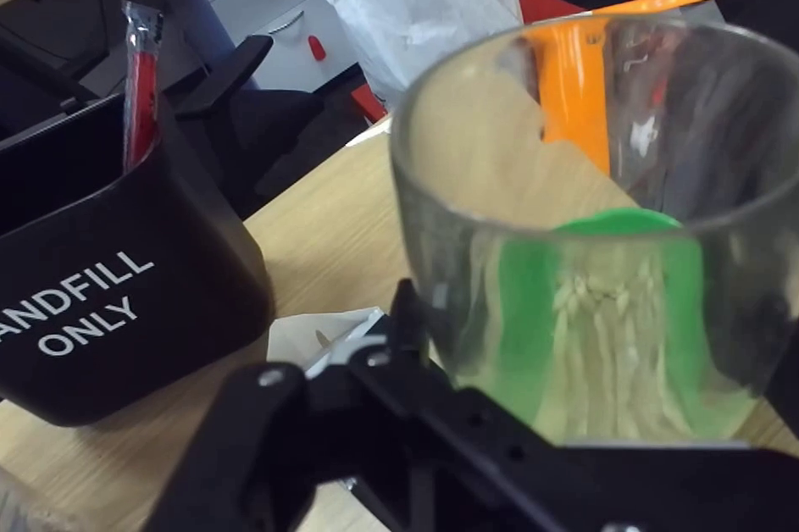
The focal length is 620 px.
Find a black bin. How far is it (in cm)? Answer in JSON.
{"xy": [102, 291], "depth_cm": 36.0}
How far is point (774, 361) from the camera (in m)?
0.135
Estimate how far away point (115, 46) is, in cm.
223.4
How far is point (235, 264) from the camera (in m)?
0.409
